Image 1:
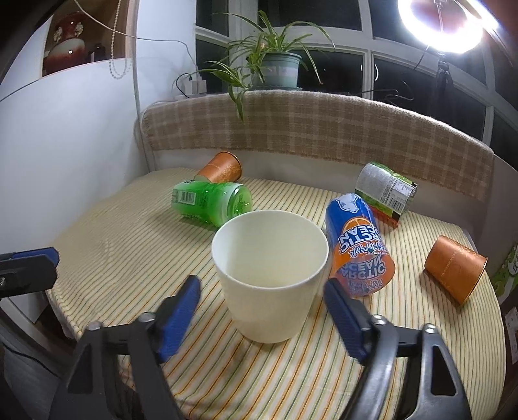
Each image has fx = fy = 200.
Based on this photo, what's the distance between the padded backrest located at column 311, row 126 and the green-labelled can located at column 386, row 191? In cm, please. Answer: 18.4 cm
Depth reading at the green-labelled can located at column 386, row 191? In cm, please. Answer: 26.4 cm
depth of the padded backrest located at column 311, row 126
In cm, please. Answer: 33.9 cm
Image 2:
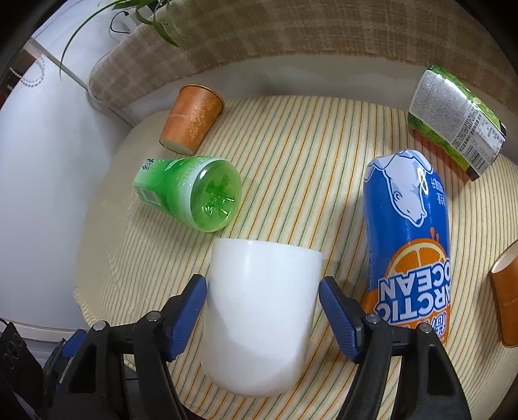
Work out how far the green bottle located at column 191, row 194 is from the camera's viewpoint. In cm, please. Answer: 14.0 cm
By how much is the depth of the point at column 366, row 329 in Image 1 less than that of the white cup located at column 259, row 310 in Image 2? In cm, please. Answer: 2.6 cm
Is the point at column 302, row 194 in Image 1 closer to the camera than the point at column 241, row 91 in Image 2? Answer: No
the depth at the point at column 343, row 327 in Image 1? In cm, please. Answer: 8.0 cm
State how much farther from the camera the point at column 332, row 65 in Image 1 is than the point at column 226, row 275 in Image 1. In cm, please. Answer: 66.6 cm
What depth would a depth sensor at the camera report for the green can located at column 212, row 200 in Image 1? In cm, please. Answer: 25.3 cm
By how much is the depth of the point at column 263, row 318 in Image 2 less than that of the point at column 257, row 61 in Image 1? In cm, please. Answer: 19.2 cm
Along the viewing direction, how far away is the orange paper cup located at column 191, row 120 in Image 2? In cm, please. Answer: 21.1 cm
